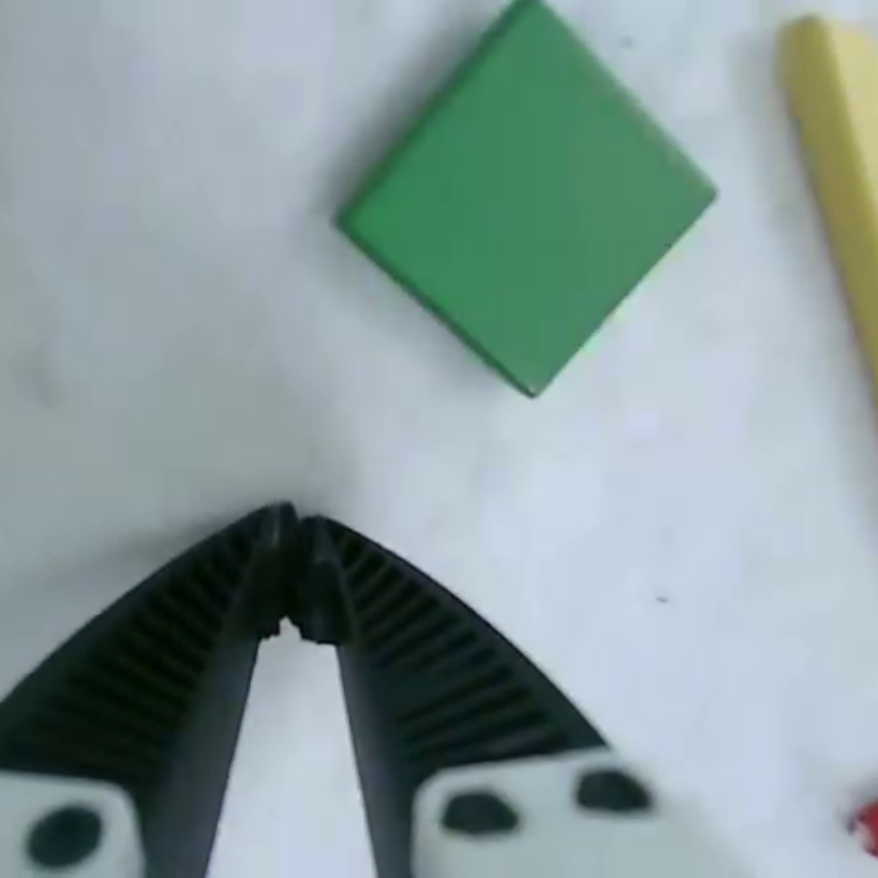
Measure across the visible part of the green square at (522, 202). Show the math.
True size ≈ 3.9 cm
Endpoints: (429, 307), (623, 90)
Apparent size = √((623 - 429)² + (307 - 90)²) = 291 px
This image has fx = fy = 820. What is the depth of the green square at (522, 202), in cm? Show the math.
Depth = focal length × true size / apparent size = 820 × 3.9 / 291 = 11.0 cm
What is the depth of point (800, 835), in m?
0.15
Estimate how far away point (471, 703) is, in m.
0.09
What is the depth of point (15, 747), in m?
0.09
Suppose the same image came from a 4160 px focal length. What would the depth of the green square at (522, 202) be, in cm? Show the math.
Depth = focal length × true size / apparent size = 4160 × 3.9 / 291 = 55.8 cm
